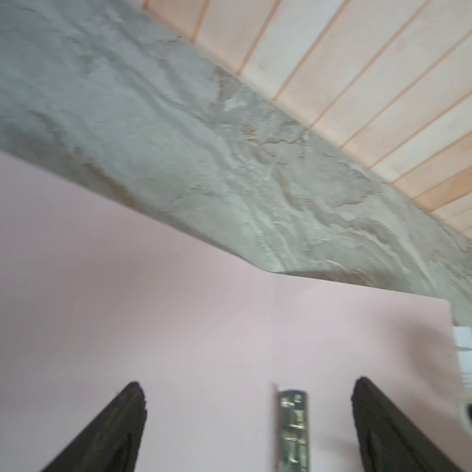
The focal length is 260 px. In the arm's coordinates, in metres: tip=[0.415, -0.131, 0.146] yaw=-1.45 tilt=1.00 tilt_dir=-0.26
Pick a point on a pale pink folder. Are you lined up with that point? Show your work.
Pale pink folder: at (47, 299)
Where the gripper would land if it went straight down: (156, 386)
Error right in the picture ≈ -0.080 m
Error up in the picture ≈ 0.051 m
Picture right, in the arm's axes = (cos(yaw), sin(yaw)) = (cos(-1.45), sin(-1.45)) = (0.121, -0.993)
Picture up, in the arm's axes = (-sin(yaw), cos(yaw)) = (0.993, 0.121)
Move = error right * picture right + error up * picture up = -0.080 * (0.121, -0.993) + 0.051 * (0.993, 0.121) = (0.041, 0.086) m
Target = tip + move = (0.415, -0.131) + (0.041, 0.086) = (0.456, -0.045) m
Distance to move = sqrt(0.041^2 + 0.086^2) = 0.095 m
Lined up (within 0.02 m)? 0.095 >= 0.02, so no
